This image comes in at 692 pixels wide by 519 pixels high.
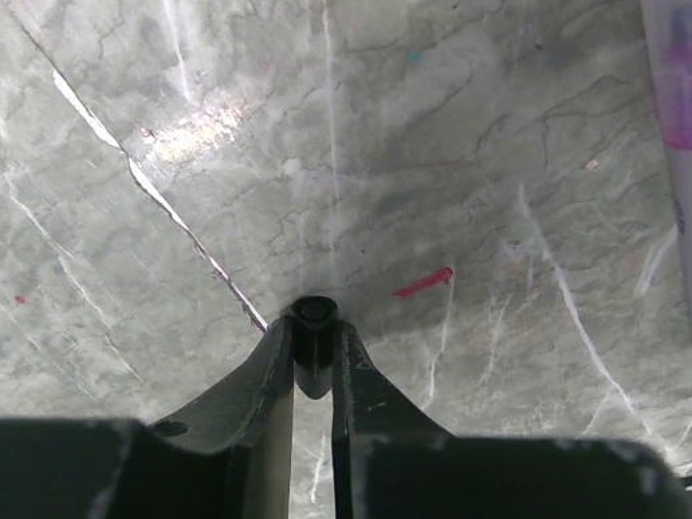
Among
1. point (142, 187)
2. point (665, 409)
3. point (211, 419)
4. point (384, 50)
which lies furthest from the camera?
point (665, 409)

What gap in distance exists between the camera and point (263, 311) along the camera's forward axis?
146 mm

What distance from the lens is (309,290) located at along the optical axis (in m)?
0.140

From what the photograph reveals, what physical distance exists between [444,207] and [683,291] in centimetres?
6.8

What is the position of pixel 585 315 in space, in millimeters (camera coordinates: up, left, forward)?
(-15, -65, 142)

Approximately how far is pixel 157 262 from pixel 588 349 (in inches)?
4.81

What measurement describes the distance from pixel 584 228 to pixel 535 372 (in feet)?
0.176

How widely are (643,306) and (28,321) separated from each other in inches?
6.84

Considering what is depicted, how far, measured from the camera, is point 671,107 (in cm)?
9.6

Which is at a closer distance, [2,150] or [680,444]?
[2,150]

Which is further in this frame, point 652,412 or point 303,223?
point 652,412

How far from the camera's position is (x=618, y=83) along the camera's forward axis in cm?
10.1

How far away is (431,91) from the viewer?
104 mm

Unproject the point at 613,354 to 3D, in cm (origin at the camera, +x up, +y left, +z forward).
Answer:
(-2.8, -7.7, 15.1)

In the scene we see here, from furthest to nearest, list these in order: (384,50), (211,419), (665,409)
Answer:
1. (665,409)
2. (384,50)
3. (211,419)

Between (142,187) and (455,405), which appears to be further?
(455,405)

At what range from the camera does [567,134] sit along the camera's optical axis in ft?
0.356

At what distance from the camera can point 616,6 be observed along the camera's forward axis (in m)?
0.093

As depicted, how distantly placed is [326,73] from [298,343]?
0.192ft

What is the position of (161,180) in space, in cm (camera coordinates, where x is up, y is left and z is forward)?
(1.8, 4.2, 12.0)

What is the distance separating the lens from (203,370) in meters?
0.165

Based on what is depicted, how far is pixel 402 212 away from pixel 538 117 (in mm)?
35

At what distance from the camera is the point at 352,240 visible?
12.9 centimetres
